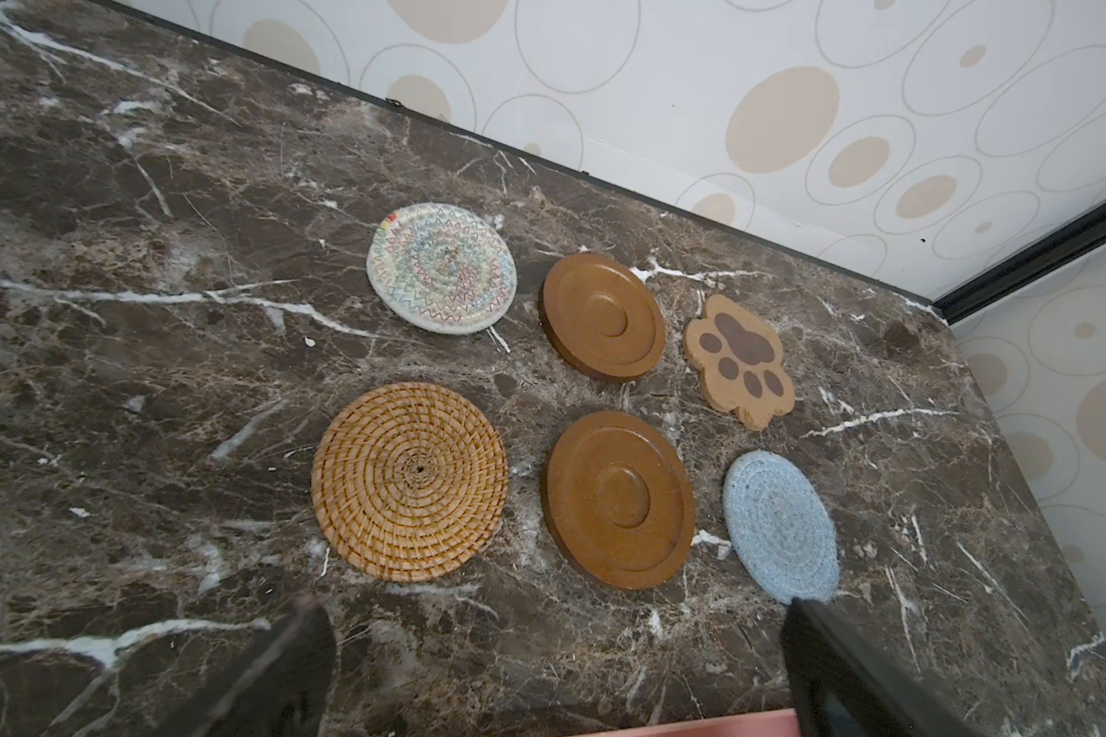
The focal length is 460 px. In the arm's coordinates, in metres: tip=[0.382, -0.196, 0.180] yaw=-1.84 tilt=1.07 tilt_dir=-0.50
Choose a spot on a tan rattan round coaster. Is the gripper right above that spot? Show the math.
Tan rattan round coaster: pixel (409, 482)
Spot straight below the gripper: (417, 660)
Offset right in the image ≈ -0.018 m
Offset up in the image ≈ 0.081 m
Image right, in the arm's axes = (cos(yaw), sin(yaw)) = (cos(-1.84), sin(-1.84)) = (-0.266, -0.964)
Image up, in the arm's axes = (-sin(yaw), cos(yaw)) = (0.964, -0.266)
Move = offset right · image right + offset up · image up = -0.018 · (-0.266, -0.964) + 0.081 · (0.964, -0.266) = (0.083, -0.004) m
Goal = tip + move = (0.382, -0.196) + (0.083, -0.004) = (0.465, -0.200) m
Distance to move = √(0.083² + (-0.004)²) = 0.083 m
Lined up (within 0.02 m)? 0.083 ≥ 0.02, so no
